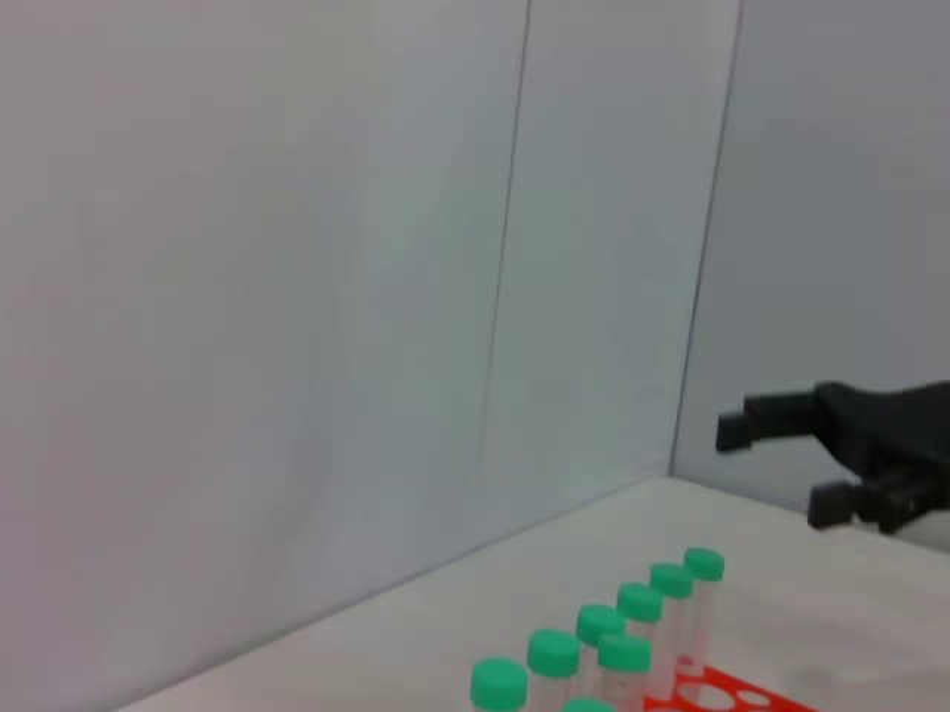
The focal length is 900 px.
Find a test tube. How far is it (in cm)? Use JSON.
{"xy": [499, 681], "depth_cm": 32.7}
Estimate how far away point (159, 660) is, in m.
0.508
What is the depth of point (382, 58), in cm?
56.5
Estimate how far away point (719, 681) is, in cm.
47.7
